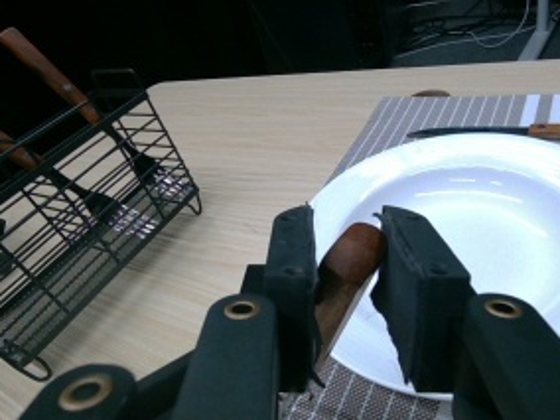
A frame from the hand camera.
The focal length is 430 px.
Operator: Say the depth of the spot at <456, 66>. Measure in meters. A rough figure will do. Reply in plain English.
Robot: Measured from the camera, the spot at <456, 66> is 0.50 meters away.
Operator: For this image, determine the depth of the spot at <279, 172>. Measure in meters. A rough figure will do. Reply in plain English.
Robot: Along the camera's viewing axis, the spot at <279, 172> is 0.44 meters out.
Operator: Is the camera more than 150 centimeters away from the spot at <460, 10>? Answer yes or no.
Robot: yes
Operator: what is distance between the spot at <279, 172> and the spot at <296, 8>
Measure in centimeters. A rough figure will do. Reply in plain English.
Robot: The distance separating the spot at <279, 172> and the spot at <296, 8> is roughly 151 centimeters.
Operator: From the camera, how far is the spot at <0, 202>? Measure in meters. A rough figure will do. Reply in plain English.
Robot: The z-distance from the camera to the spot at <0, 202> is 0.28 meters.
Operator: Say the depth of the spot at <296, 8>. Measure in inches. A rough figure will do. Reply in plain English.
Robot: Seen from the camera, the spot at <296, 8> lies at a depth of 68 inches.
